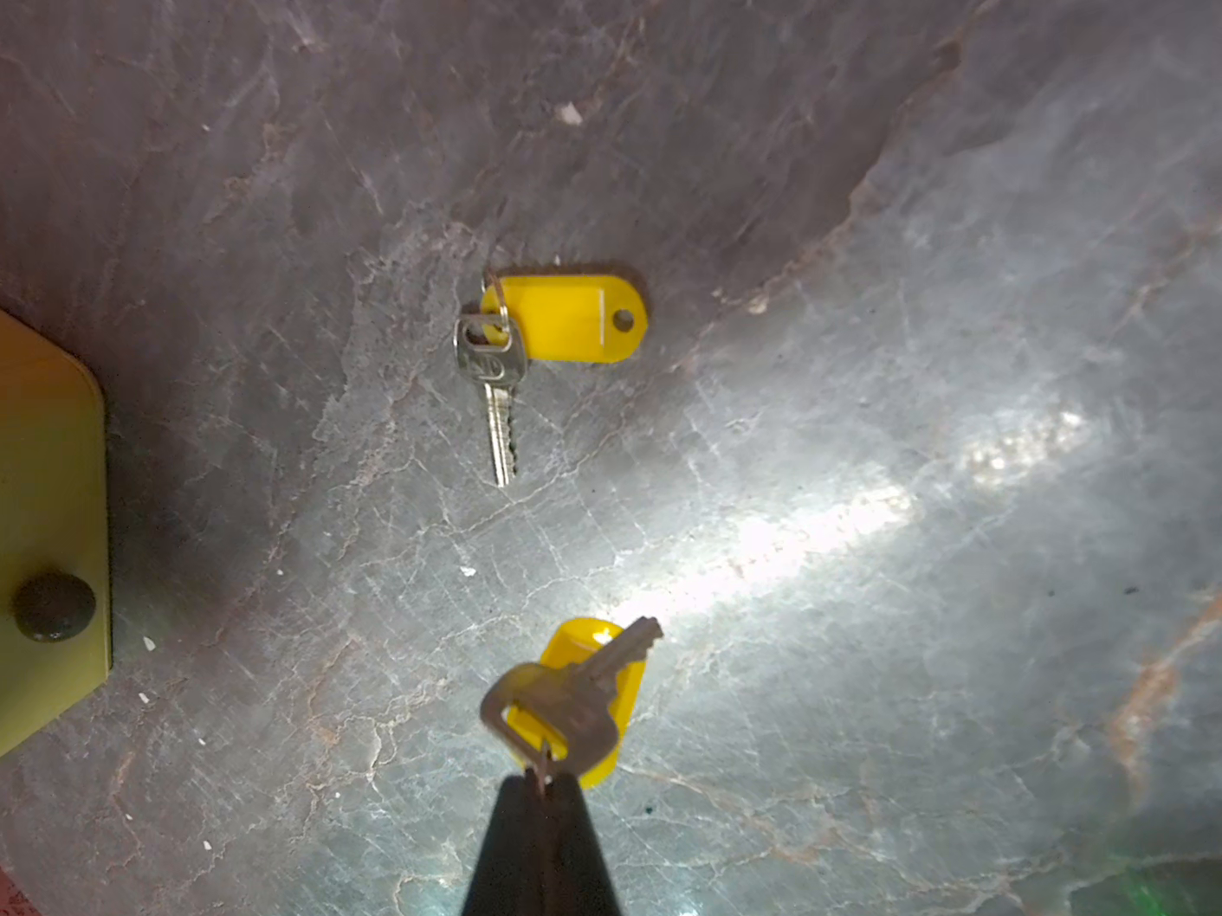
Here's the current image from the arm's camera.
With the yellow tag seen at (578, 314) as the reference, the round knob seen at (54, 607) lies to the left in the picture.
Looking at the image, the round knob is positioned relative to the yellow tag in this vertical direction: down.
